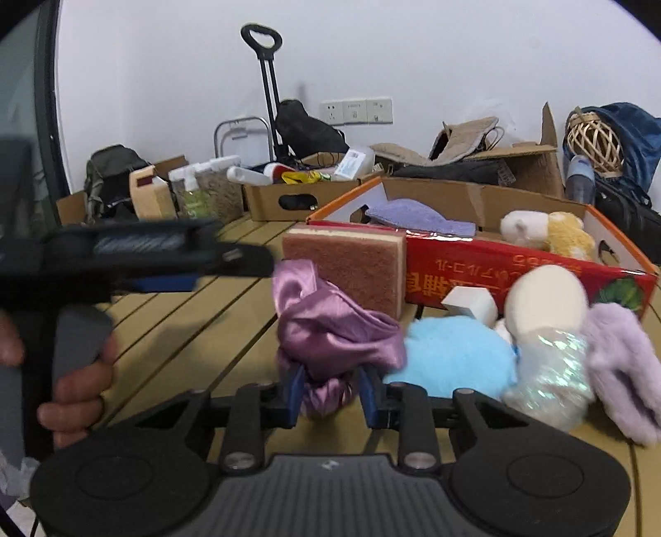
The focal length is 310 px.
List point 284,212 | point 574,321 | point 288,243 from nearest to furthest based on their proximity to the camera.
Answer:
point 574,321, point 288,243, point 284,212

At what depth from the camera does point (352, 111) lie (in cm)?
91.6

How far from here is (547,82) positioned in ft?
1.934

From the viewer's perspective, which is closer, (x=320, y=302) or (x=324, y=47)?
(x=320, y=302)

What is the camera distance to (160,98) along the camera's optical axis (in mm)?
1118

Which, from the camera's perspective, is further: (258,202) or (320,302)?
(258,202)

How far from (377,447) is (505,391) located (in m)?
0.077

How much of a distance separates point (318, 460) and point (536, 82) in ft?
3.591

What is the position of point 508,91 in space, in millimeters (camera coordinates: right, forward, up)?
(546, 670, 642)

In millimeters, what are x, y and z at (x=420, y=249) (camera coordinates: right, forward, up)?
(70, 235, 39)

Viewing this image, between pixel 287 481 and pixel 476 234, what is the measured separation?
16.80 inches

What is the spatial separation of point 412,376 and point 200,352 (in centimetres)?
17.3

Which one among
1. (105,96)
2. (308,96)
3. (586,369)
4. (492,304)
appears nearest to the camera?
(586,369)

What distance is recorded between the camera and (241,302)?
301 millimetres

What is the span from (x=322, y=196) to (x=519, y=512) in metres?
0.474

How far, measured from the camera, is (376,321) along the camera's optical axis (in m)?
0.148

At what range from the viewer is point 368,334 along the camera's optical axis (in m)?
0.146

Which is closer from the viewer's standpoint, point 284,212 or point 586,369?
point 586,369

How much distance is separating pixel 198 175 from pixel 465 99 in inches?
32.28

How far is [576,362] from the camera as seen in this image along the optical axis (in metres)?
0.122

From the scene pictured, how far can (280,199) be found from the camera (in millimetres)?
497

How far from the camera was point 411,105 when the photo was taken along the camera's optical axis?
0.832 m

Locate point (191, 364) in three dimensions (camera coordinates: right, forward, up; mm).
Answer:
(-113, 226, -54)
